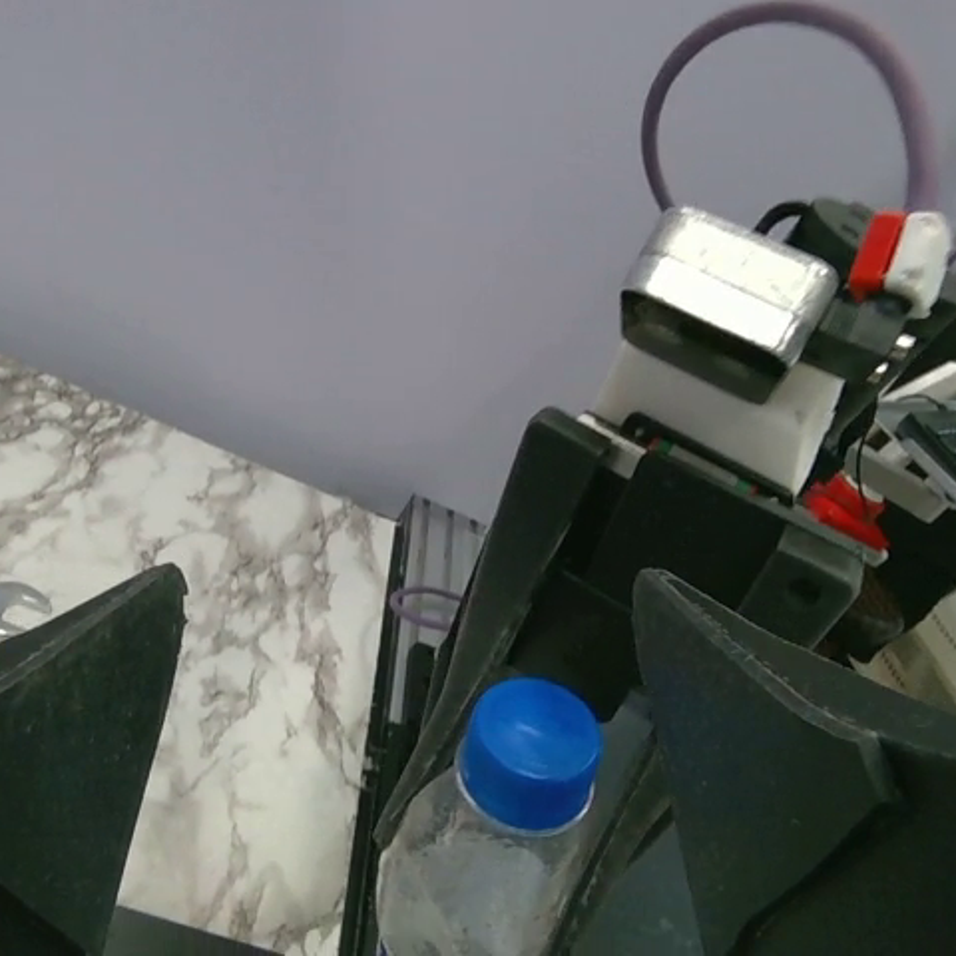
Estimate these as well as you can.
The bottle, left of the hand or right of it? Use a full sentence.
From the hand's current position, the bottle is to the right.
